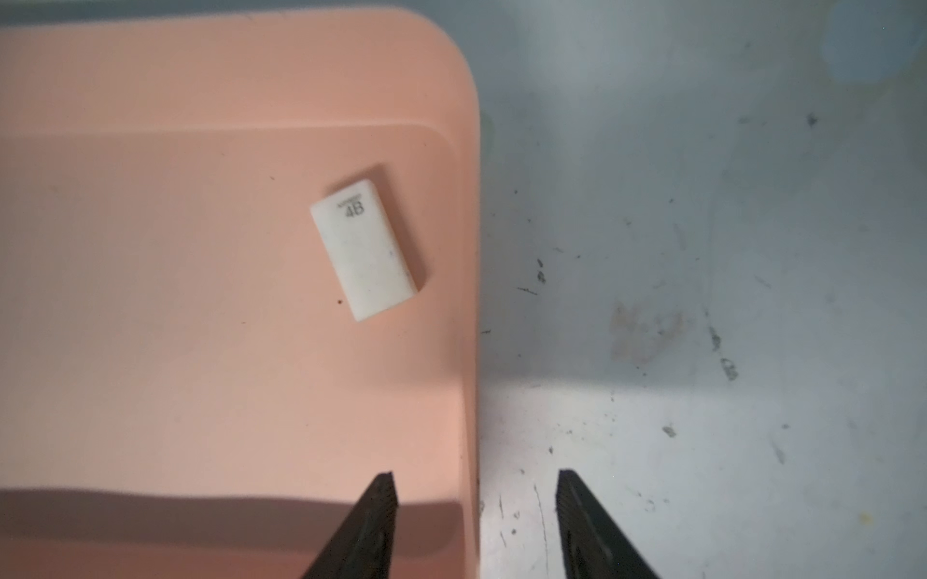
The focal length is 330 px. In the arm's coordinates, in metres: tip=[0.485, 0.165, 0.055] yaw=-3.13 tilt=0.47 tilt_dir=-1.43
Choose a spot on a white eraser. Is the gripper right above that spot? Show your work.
White eraser: at (366, 248)
Where the gripper would land: (474, 430)
Error right in the image ≈ -0.041 m
Error up in the image ≈ 0.068 m
Image right, in the arm's axes = (cos(yaw), sin(yaw)) = (cos(-3.13), sin(-3.13)) = (-1.000, -0.012)
Image up, in the arm's axes = (-sin(yaw), cos(yaw)) = (0.012, -1.000)
Move = error right × image right + error up × image up = -0.041 × (-1.000, -0.012) + 0.068 × (0.012, -1.000) = (0.042, -0.068) m
Target = tip + move = (0.485, 0.165) + (0.042, -0.068) = (0.527, 0.097) m
Distance to move = √(0.042² + (-0.068)²) = 0.080 m
Lined up (within 0.02 m)? 0.080 ≥ 0.02, so no
